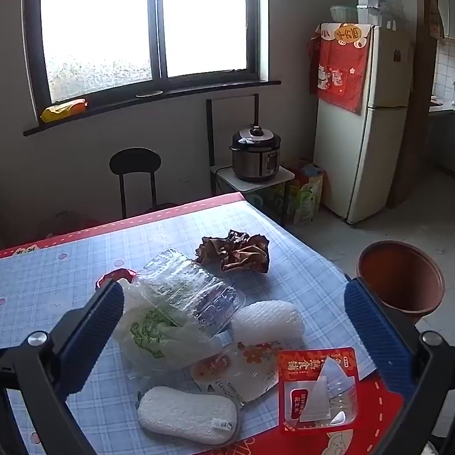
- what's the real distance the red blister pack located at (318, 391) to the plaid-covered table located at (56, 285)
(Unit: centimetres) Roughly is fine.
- 59 centimetres
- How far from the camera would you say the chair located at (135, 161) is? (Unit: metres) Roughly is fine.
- 1.16 metres
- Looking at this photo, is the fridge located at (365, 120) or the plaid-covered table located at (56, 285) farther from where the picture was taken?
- The fridge
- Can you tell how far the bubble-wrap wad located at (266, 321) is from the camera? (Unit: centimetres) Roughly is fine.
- 42 centimetres
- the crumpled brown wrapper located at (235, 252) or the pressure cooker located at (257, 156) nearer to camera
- The crumpled brown wrapper
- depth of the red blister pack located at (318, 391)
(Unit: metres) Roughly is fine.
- 0.33 metres
